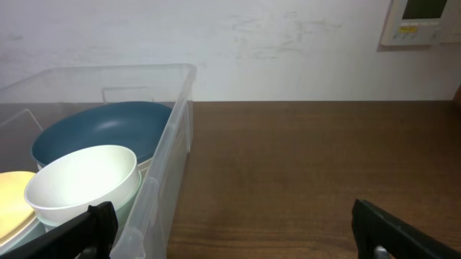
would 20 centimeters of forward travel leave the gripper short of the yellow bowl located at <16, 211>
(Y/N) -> N
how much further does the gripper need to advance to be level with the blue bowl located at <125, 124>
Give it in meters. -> around 0.320 meters
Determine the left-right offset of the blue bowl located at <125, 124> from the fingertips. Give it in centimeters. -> 19.1 centimeters to the left
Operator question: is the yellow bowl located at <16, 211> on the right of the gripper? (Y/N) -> N
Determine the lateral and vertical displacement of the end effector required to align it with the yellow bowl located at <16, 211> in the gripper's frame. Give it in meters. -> 0.207 meters to the left, then 0.097 meters down
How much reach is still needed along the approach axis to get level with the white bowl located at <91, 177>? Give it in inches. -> around 3.8 inches
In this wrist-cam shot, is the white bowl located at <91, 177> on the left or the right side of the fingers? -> left
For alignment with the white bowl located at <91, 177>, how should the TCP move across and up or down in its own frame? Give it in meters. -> 0.122 meters to the left, then 0.054 meters down
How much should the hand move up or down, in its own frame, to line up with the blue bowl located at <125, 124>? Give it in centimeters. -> 10.1 centimeters down
